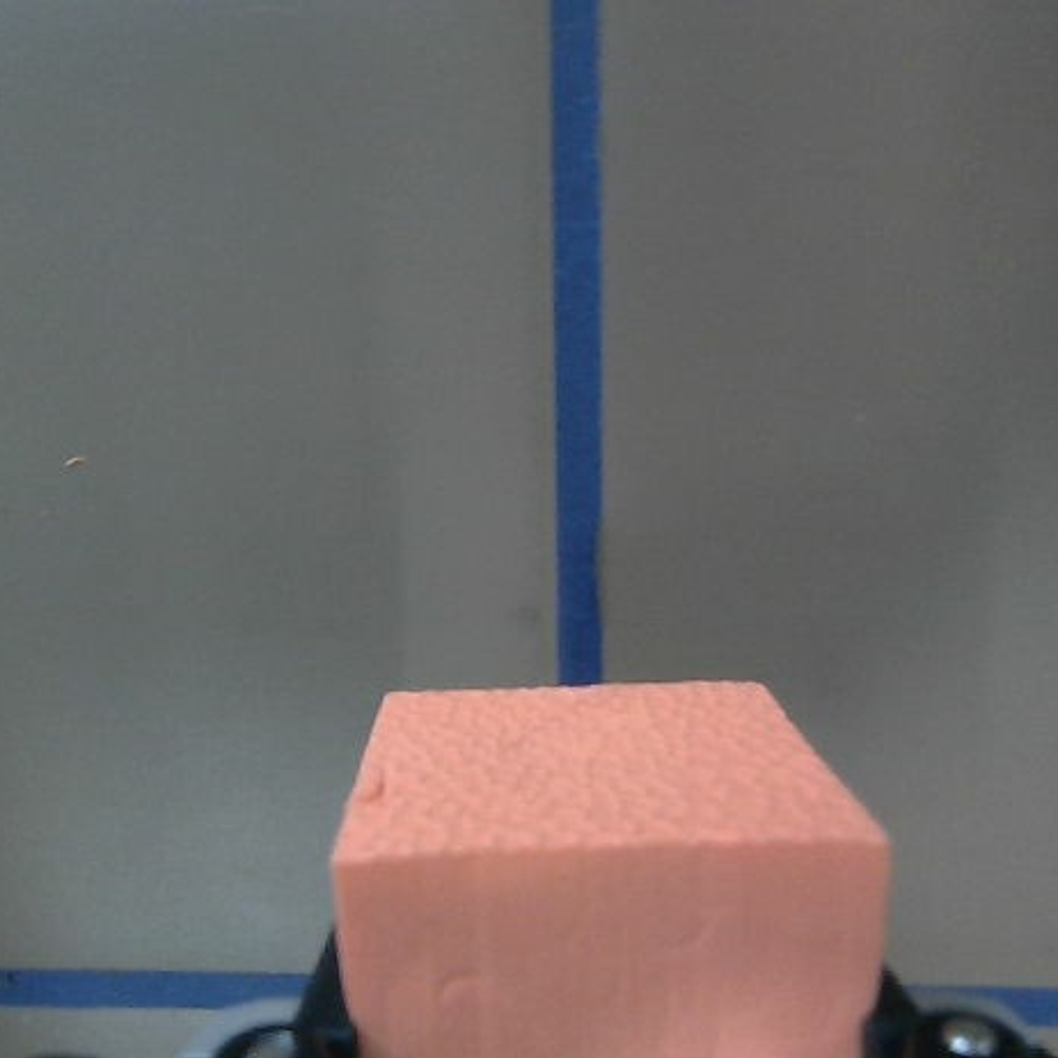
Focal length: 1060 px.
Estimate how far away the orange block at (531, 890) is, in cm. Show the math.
Actual span ≈ 5.8 cm
Edges: (335, 890), (887, 890)
Span in the image = 887 − 335 = 552 px
Depth = focal length × actual span ÷ span in the image = 1060 × 5.8 ÷ 552 = 11.1 cm
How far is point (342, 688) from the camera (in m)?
0.242
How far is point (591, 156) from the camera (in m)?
0.217
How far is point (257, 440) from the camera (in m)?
0.233
